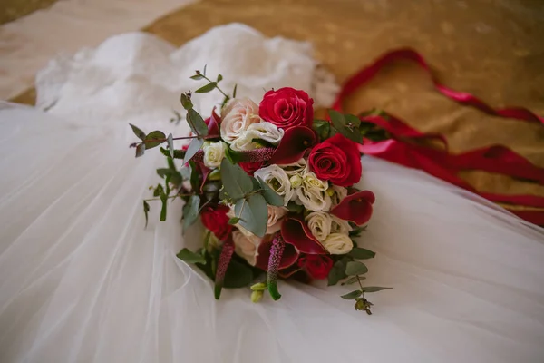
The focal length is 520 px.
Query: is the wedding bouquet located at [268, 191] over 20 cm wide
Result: Yes
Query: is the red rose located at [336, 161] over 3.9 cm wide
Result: Yes
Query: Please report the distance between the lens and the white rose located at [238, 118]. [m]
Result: 0.609 m
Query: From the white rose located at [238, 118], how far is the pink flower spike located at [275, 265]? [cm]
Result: 17.8 cm
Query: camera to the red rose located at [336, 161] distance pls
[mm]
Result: 572 mm
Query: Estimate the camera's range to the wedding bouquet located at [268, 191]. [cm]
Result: 56.6 cm
